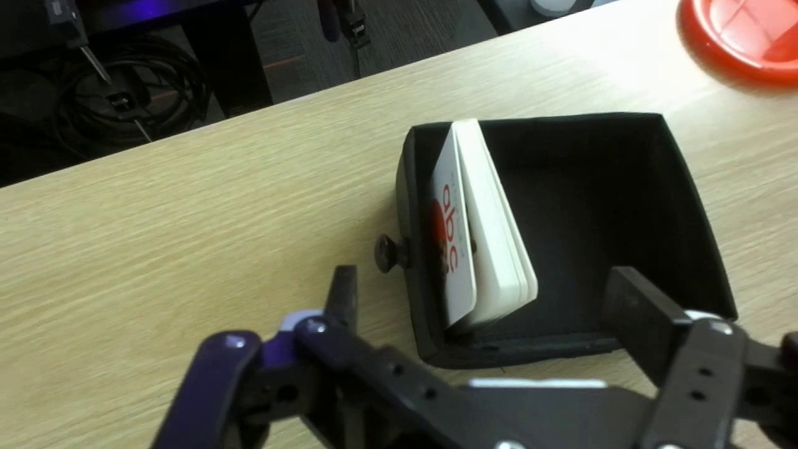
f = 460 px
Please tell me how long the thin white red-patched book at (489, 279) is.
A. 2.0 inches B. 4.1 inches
B.

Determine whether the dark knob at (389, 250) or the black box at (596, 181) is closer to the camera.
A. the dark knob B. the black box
A.

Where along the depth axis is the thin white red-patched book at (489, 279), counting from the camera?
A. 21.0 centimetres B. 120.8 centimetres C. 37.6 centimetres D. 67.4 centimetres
A.

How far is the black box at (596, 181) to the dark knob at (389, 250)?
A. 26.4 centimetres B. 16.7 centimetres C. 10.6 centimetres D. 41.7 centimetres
B.

